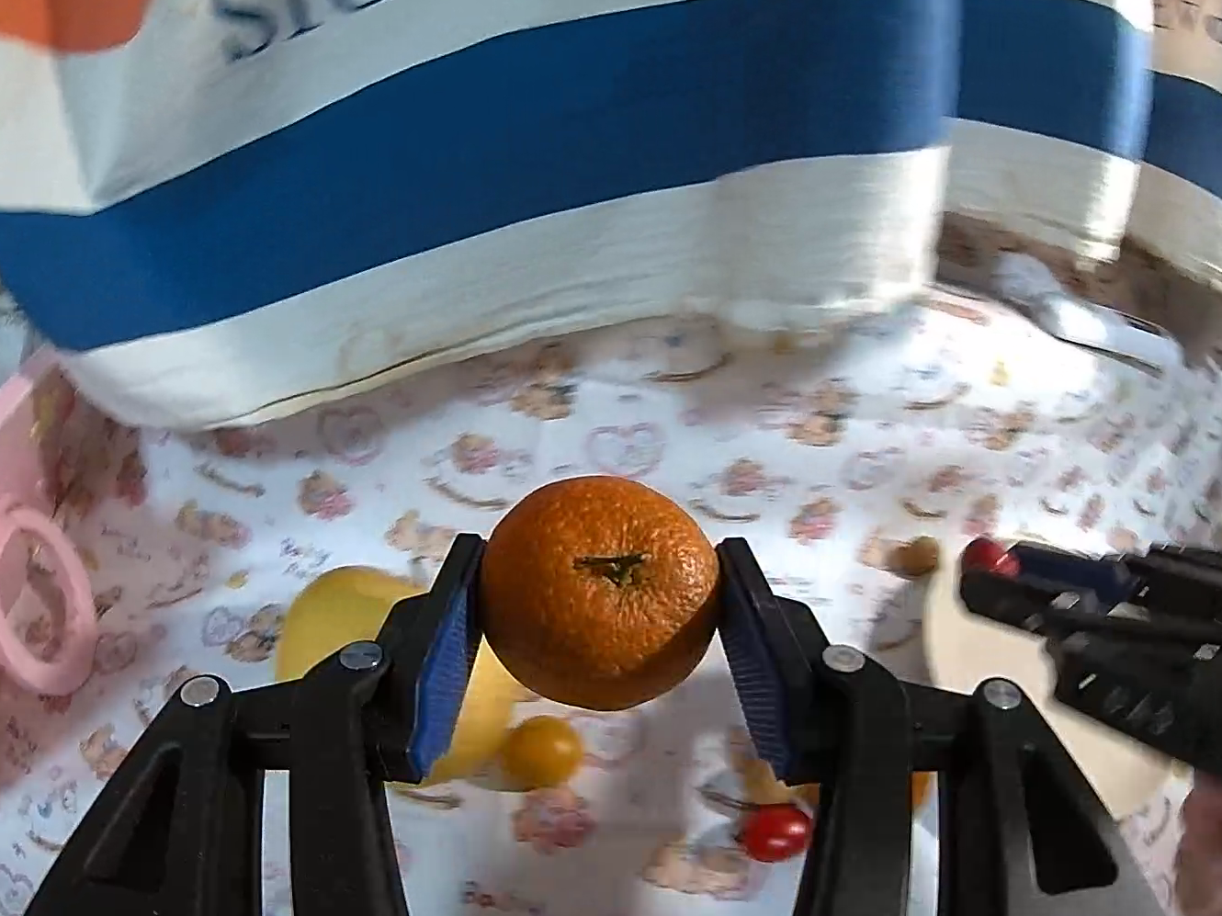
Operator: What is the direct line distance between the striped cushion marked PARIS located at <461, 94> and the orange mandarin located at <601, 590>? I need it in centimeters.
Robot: roughly 15.2 cm
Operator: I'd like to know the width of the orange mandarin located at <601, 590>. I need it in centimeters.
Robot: roughly 4.4 cm
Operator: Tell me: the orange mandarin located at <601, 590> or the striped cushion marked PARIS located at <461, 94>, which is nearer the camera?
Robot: the orange mandarin
